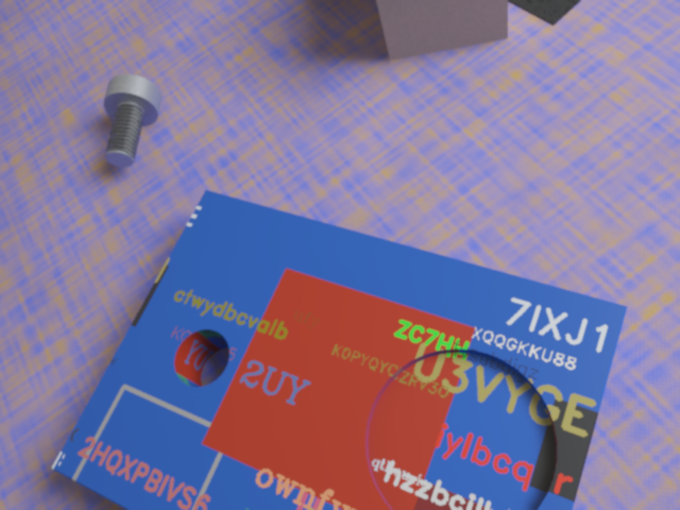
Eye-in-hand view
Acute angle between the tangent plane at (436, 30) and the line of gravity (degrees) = 0
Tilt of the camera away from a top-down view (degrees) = 29
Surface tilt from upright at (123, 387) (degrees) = 90
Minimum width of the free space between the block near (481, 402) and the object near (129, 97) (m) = 0.047
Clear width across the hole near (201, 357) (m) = 0.019
